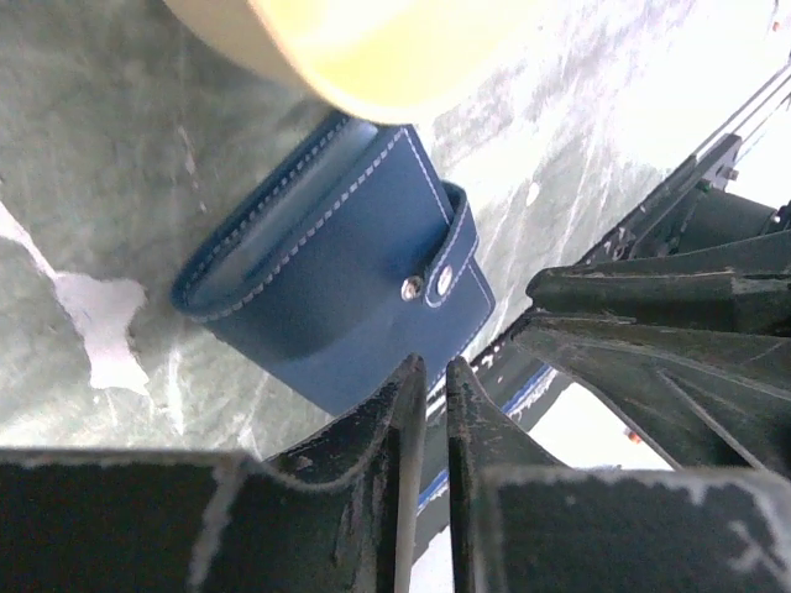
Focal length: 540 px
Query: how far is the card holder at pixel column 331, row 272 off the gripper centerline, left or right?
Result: 1.1 inches left, roughly.
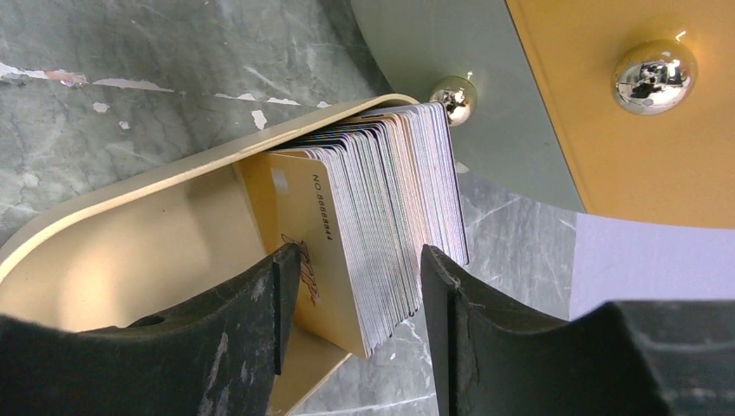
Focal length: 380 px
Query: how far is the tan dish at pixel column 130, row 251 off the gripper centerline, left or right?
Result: 3.3 inches left, roughly.
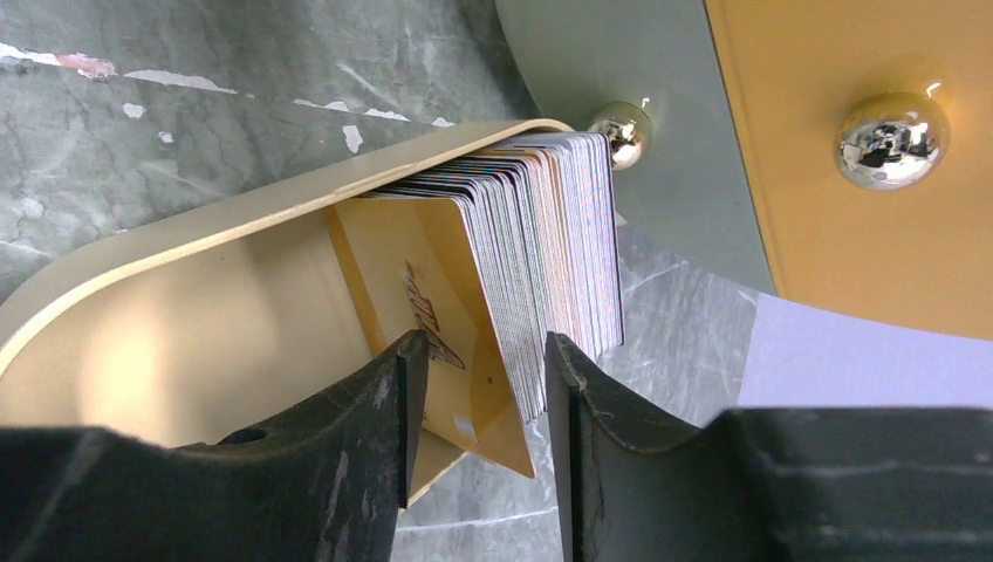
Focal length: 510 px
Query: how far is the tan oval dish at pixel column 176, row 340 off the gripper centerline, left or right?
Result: 3.4 inches left, roughly.
